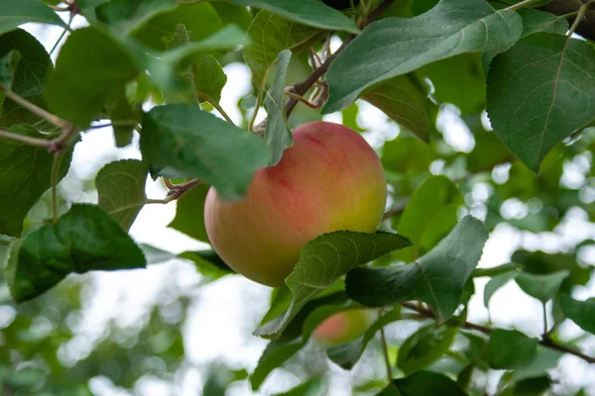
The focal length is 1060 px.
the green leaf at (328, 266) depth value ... 0.42 meters
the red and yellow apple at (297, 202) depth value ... 0.42 meters
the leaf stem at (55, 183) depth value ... 0.37 meters
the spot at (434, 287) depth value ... 0.43 meters
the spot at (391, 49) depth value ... 0.38 meters
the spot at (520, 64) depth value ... 0.41 meters
